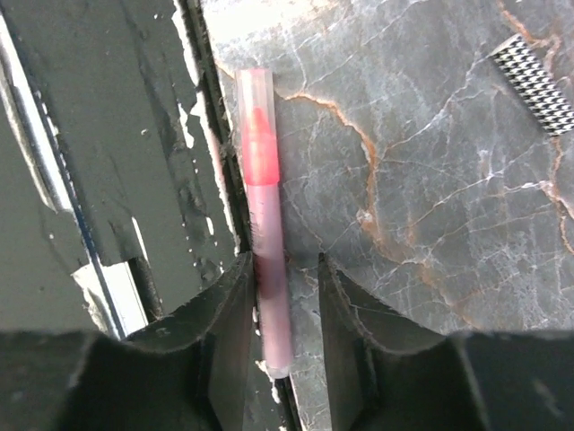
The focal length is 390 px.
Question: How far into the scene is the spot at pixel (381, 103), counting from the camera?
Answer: 13.5 cm.

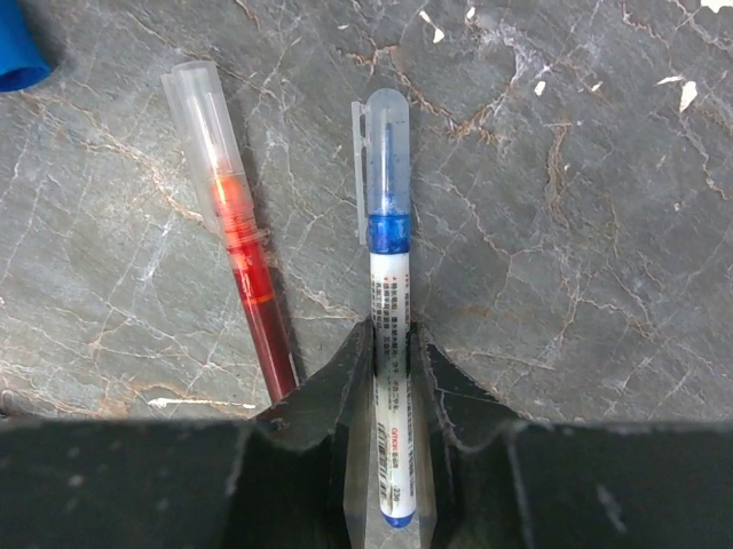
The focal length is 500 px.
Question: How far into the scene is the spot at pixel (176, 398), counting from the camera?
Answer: 16.2 cm.

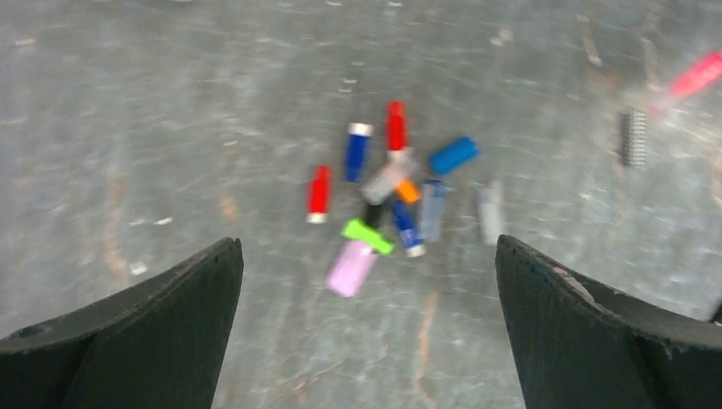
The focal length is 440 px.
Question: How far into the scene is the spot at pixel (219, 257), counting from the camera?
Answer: 12.8 cm.

